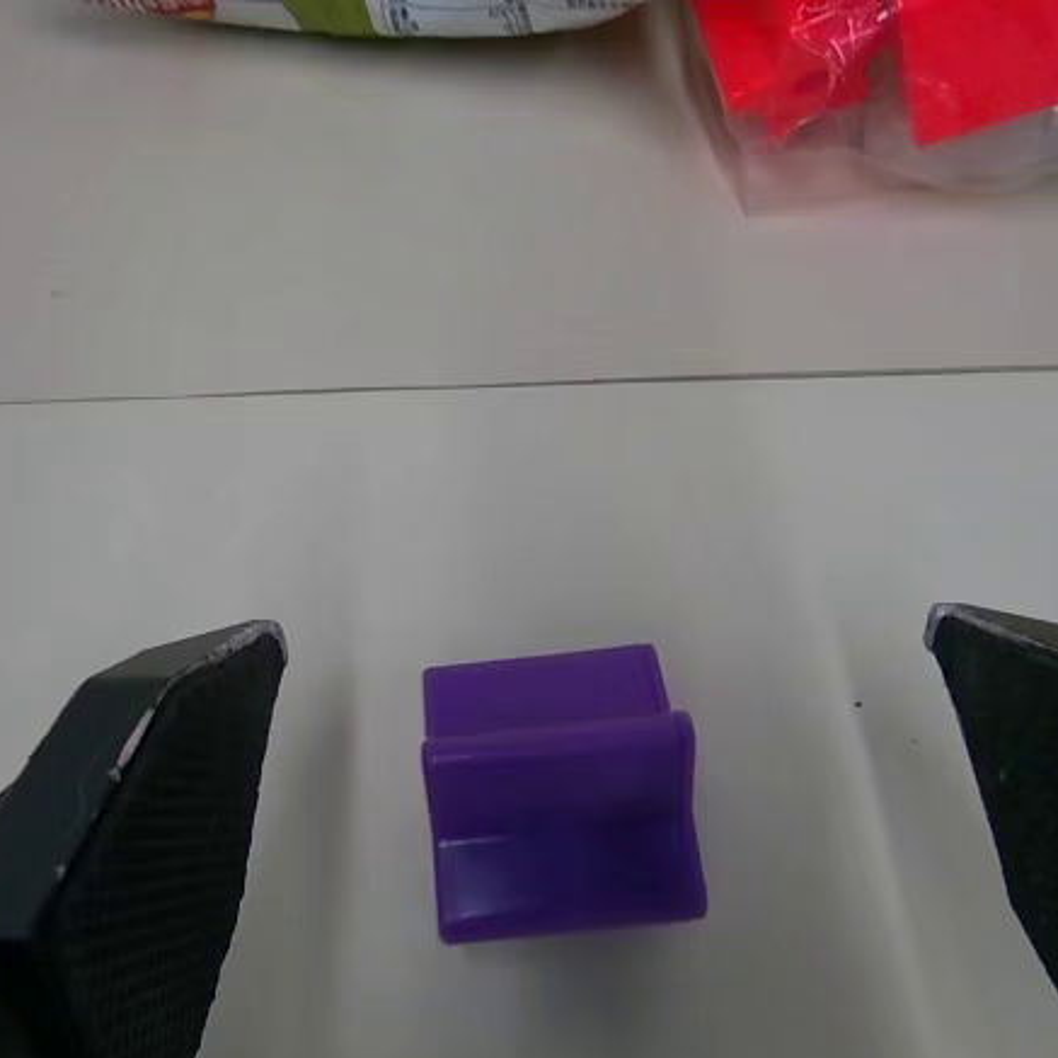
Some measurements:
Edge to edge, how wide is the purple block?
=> about 31 mm
